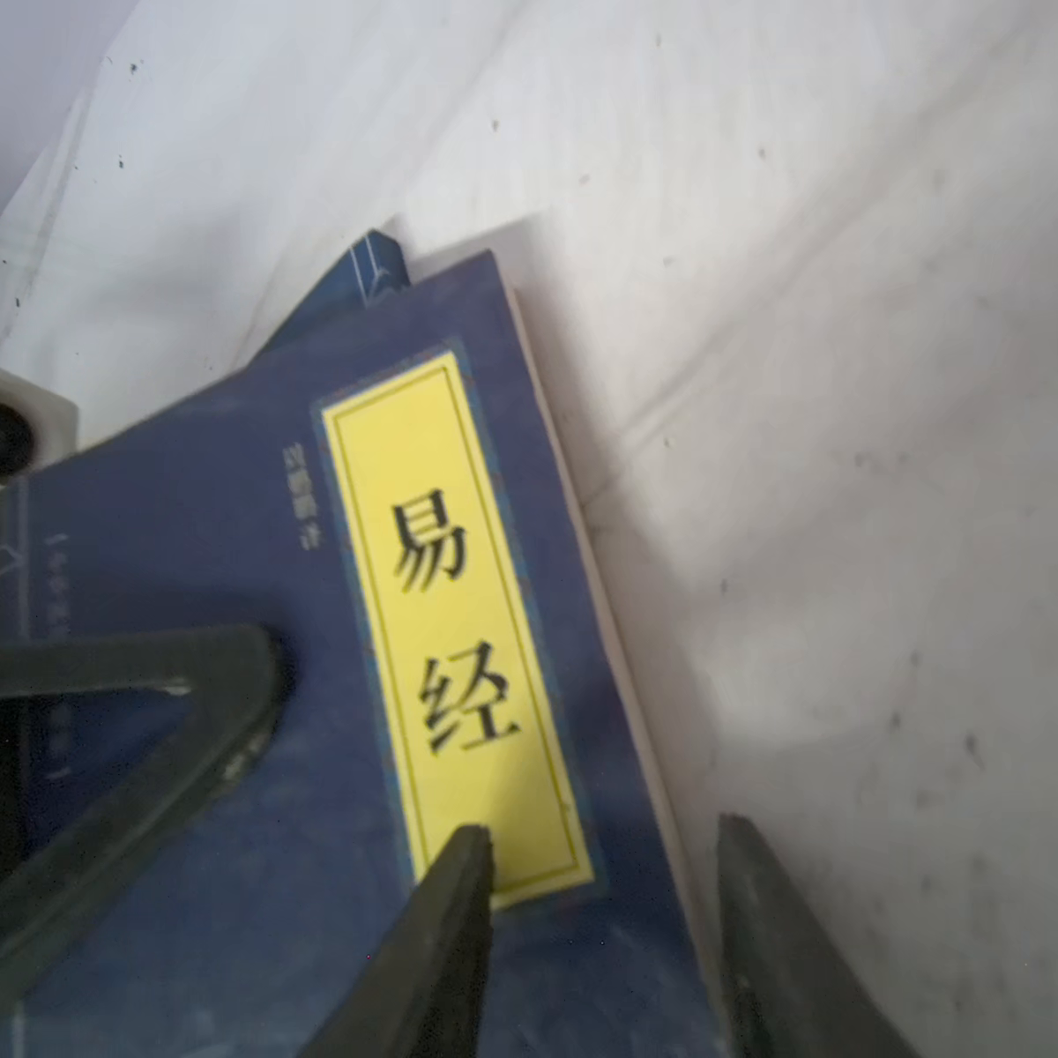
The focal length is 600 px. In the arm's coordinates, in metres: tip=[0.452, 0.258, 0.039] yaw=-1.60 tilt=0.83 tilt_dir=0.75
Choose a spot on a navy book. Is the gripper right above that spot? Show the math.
Navy book: at (345, 501)
Going straight down, the gripper lands at: (590, 852)
Gap right in the image ~ -0.051 m
Gap up in the image ~ 0.055 m
Image right, in the arm's axes = (cos(yaw), sin(yaw)) = (cos(-1.60), sin(-1.60)) = (-0.029, -1.000)
Image up, in the arm's axes = (-sin(yaw), cos(yaw)) = (1.000, -0.029)
Move = gap right * image right + gap up * image up = -0.051 * (-0.029, -1.000) + 0.055 * (1.000, -0.029) = (0.056, 0.049) m
New position = tip + move = (0.452, 0.258) + (0.056, 0.049) = (0.508, 0.307) m
Distance to move = sqrt(0.056**2 + 0.049**2) = 0.074 m
Lined up (within 0.02 m)? 0.074 >= 0.02, so no
